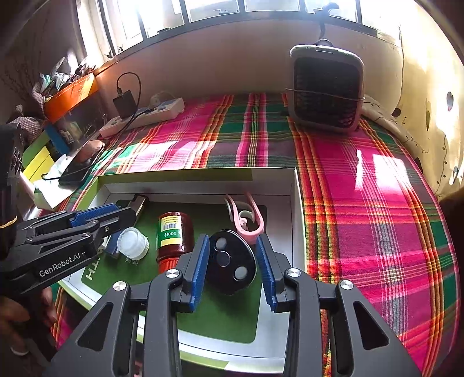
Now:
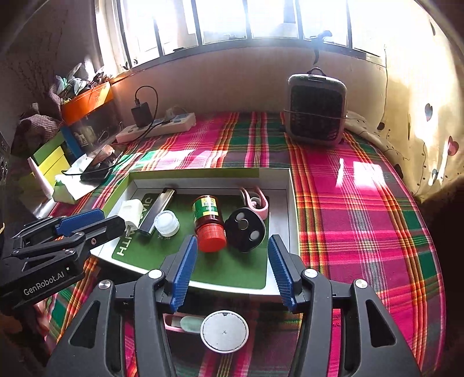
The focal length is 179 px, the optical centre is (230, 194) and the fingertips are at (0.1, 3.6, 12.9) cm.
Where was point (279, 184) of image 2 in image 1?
[281, 188]
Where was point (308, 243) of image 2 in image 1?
[319, 277]
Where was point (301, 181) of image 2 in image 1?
[310, 182]
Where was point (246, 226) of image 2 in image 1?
[227, 261]
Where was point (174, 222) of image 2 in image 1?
[139, 243]
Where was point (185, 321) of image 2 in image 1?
out of view
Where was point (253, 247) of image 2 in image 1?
[239, 289]
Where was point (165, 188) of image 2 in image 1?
[136, 195]
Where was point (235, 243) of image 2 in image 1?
[215, 281]
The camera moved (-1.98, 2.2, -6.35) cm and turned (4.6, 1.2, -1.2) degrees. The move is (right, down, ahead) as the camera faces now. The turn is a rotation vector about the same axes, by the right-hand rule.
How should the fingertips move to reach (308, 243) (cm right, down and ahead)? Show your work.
Same point in image 1: (319, 277)
Lens distortion: too large to triangulate
Depth by eye: about 17.3 cm
Right of the camera: about 8.4 cm
Down from the camera: about 5.2 cm
Offset = (right, down, depth) - fingertips = (8.4, 5.2, 17.3) - (0.1, 3.6, 12.9) = (8.3, 1.6, 4.4) cm
Between the fingers? no
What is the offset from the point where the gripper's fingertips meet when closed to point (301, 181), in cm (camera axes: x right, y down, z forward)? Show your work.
Same point in image 1: (310, 182)
Lens distortion: small
Corrected for the turn = (310, 182) rotated by (-4.6, -1.2, 1.2) degrees = (305, 198)
Disparity in y = 198 - 181 = 17 px
Pixels from centre = 198 - 194 = 4 px
Depth = (focal length * move down - pixels from centre * move ahead) / disparity = (179 * 2.2 - 4 * (-6.35)) / 17 = (393.8 - (-25.4)) / 17 = 419.2 / 17 = 24.7 cm
Right of the camera: about 10.3 cm
Down from the camera: about -1.9 cm
Offset = (right, down, depth) - fingertips = (10.3, -1.9, 24.7) - (0.1, 3.6, 12.9) = (10.2, -5.5, 11.8) cm
Between the fingers? no
